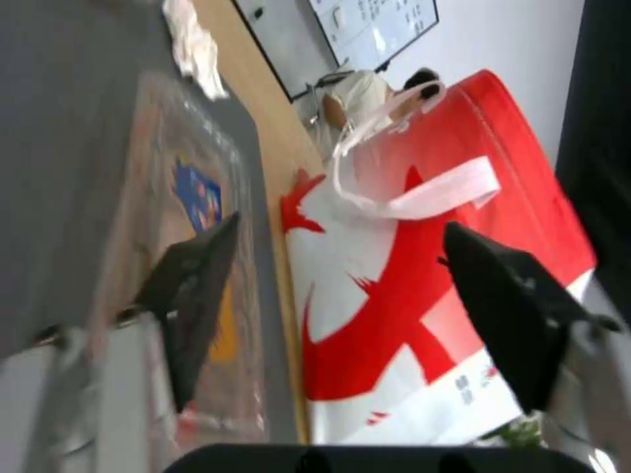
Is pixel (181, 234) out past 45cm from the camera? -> No
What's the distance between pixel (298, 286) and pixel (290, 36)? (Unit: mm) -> 2993mm
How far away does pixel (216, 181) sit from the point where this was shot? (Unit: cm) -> 32.7cm
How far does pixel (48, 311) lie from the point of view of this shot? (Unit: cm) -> 15.0cm
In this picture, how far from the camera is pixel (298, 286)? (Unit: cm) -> 38.9cm
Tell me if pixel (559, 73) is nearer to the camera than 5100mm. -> Yes
